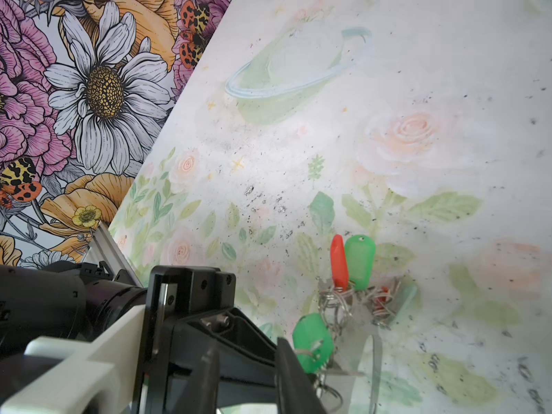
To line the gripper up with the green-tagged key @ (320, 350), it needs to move 1.5 inches to the right.
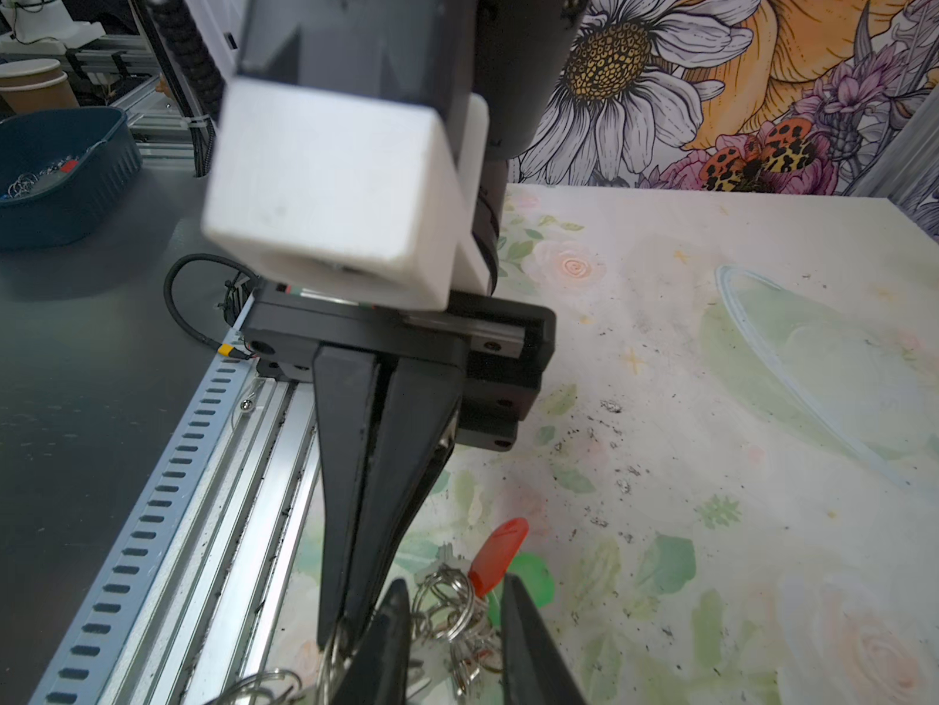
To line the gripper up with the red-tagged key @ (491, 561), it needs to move 0.8 inches to the right.
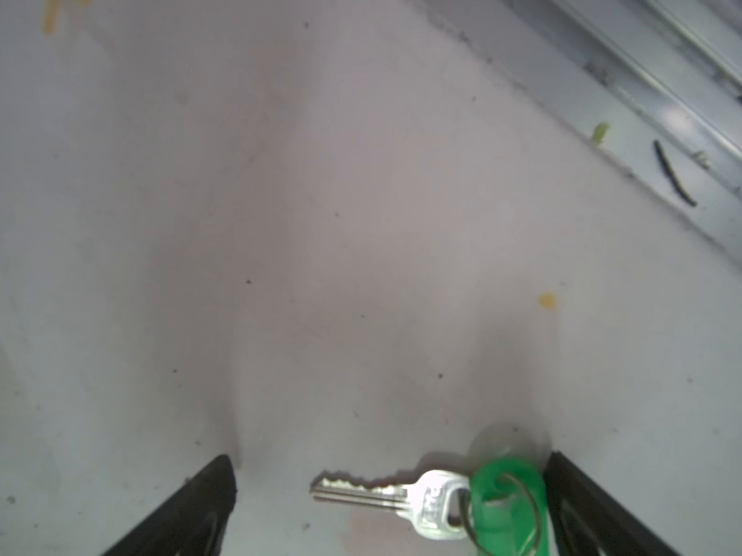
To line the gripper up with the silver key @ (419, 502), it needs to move 0.4 inches to the right.
